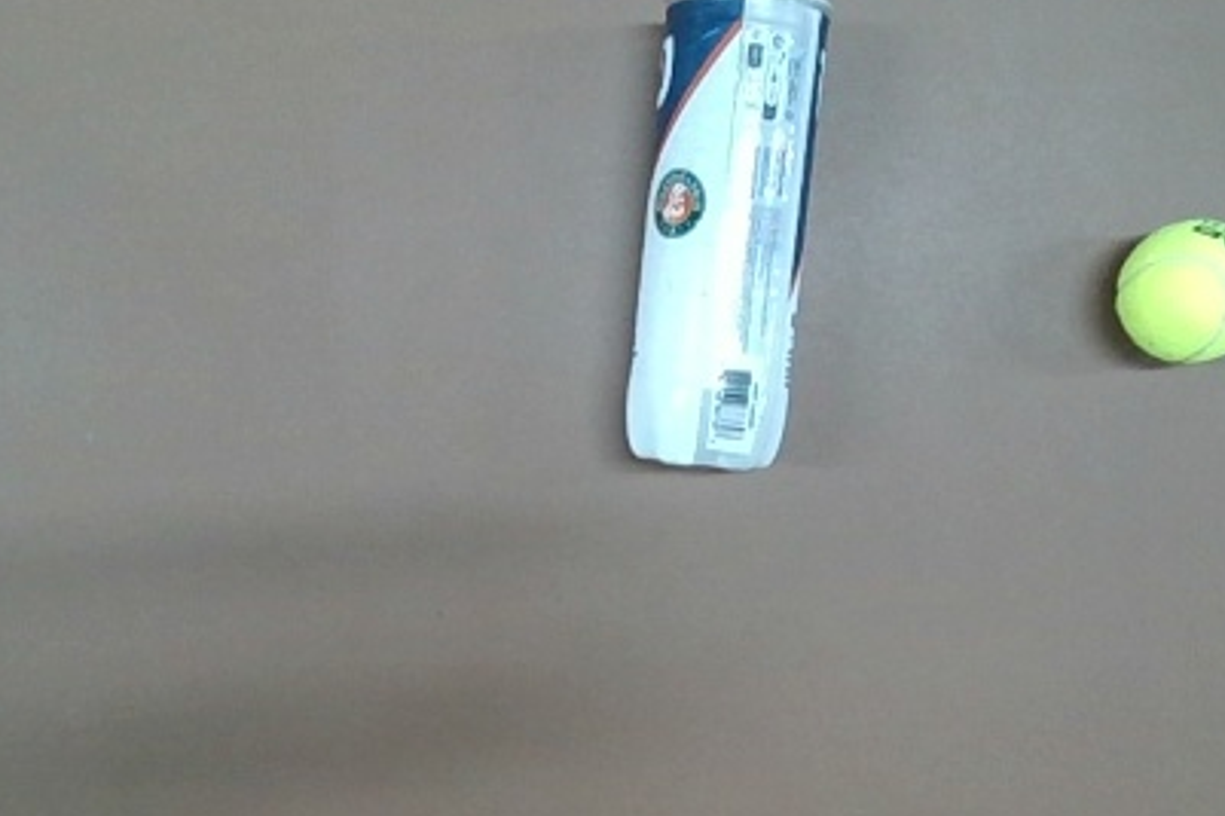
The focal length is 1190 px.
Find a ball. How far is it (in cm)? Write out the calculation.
Pixel: (1195, 294)
Edge pixels: (1161, 231), (1224, 357)
Size in the image = √((1224 - 1161)² + (357 - 231)²) = 141 px
True size ≈ 6.5 cm
Depth = focal length · true size / size in the image = 1190 · 6.5 / 141 = 54.9 cm
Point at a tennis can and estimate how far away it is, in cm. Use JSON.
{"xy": [731, 224], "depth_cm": 51.9}
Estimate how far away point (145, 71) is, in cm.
56.8
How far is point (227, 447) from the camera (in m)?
0.598
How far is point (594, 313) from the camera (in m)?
0.589
